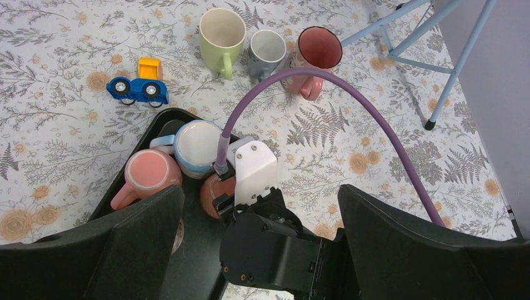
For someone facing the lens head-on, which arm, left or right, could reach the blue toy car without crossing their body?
right
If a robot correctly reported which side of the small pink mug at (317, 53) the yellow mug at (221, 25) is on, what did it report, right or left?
left
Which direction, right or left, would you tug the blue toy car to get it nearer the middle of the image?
right
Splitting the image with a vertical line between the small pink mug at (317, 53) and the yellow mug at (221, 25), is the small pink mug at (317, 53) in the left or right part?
right
